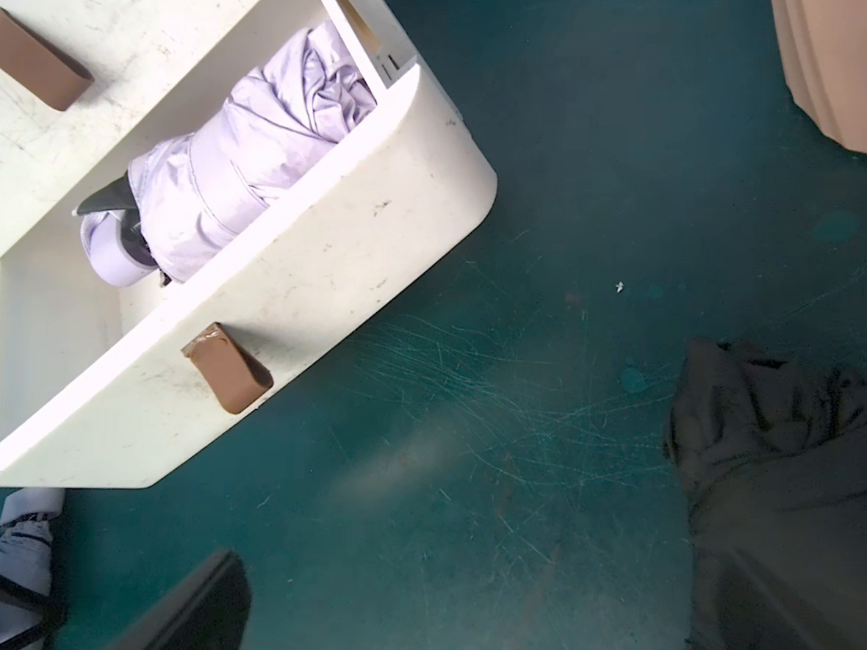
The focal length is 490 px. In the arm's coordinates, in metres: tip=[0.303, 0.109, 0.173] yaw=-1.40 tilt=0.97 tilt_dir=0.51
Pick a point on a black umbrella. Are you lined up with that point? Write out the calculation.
Black umbrella: pixel (788, 502)
Spot straight below the gripper: (623, 575)
Offset right in the image: about 0.068 m
Offset up in the image: about 0.024 m
Image right, in the arm's axes = (cos(yaw), sin(yaw)) = (cos(-1.40), sin(-1.40)) = (0.170, -0.985)
Image up, in the arm's axes = (-sin(yaw), cos(yaw)) = (0.985, 0.170)
Move = offset right * image right + offset up * image up = 0.068 * (0.170, -0.985) + 0.024 * (0.985, 0.170) = (0.035, -0.063) m
Goal = tip + move = (0.303, 0.109) + (0.035, -0.063) = (0.338, 0.046) m
Length of the move = sqrt(0.035^2 + (-0.063)^2) = 0.072 m
Lined up (within 0.02 m)? 0.072 >= 0.02, so no
